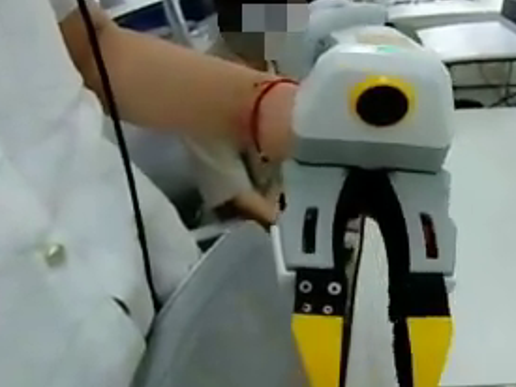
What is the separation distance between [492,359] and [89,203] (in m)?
0.352

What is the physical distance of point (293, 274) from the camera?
0.566 ft

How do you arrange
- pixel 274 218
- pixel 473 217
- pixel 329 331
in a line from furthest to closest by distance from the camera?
1. pixel 274 218
2. pixel 473 217
3. pixel 329 331

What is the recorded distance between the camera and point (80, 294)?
0.690 ft

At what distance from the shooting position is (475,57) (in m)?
0.693

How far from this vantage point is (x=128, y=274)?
245 mm

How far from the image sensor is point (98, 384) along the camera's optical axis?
201 millimetres

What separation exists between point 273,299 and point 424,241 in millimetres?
199

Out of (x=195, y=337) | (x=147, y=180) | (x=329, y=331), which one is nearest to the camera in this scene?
(x=329, y=331)

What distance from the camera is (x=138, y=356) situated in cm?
23.4

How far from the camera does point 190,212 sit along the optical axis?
108.9 cm

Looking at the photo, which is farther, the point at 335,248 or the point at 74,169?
the point at 74,169

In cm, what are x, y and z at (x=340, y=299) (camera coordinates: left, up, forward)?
(-3.3, -4.3, 15.4)

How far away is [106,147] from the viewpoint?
0.918ft

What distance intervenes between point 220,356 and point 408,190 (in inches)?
7.78

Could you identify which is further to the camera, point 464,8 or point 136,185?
point 464,8

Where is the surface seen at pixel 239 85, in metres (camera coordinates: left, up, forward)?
(0.018, 0.086, 0.310)

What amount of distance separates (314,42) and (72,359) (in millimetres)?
204

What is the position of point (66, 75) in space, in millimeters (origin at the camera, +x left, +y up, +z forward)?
(146, 95, 266)

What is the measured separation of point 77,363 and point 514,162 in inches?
23.92

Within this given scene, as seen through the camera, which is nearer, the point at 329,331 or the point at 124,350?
the point at 329,331

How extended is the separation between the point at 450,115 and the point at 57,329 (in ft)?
0.745

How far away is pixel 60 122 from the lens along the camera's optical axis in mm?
251
